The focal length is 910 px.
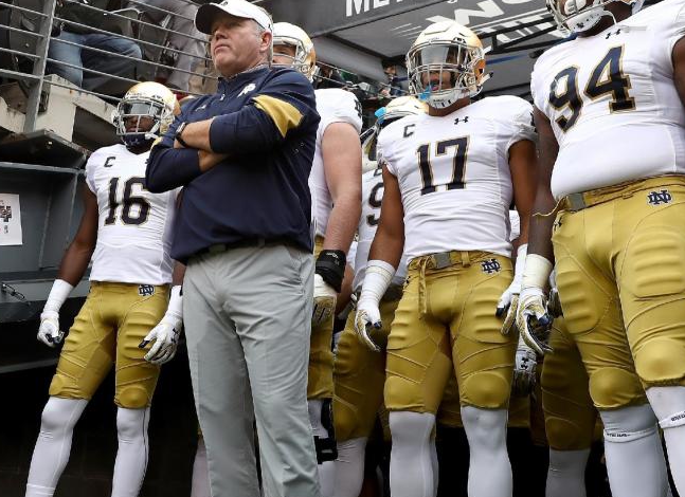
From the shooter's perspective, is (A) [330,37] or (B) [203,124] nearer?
(B) [203,124]

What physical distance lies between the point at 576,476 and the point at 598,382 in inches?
30.3

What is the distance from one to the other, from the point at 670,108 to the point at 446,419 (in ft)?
6.27

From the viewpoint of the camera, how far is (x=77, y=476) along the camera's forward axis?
5.18 metres

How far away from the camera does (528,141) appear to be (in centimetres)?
360

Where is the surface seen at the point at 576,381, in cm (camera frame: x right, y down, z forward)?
(83, 47, 320)

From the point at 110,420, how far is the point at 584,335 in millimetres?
3431

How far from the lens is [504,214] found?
141 inches

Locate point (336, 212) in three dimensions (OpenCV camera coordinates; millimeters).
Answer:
(-27, -150, 3773)

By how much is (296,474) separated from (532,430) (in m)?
1.60

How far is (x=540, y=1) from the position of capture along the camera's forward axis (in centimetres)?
663

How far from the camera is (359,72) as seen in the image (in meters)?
7.55

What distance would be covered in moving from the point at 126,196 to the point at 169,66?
2.49 metres

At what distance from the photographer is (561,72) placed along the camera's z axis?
121 inches

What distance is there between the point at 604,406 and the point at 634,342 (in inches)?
9.5

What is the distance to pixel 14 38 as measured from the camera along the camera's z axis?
5.73 m

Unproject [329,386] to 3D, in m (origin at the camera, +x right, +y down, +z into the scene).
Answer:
(-0.05, 0.57, 3.74)

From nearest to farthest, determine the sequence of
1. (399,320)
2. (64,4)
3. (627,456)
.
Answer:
(627,456) → (399,320) → (64,4)

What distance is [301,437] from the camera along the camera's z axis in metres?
2.69

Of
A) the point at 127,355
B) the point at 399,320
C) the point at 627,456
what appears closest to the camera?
the point at 627,456

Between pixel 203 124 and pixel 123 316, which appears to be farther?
pixel 123 316

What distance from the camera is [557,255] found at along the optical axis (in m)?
2.94
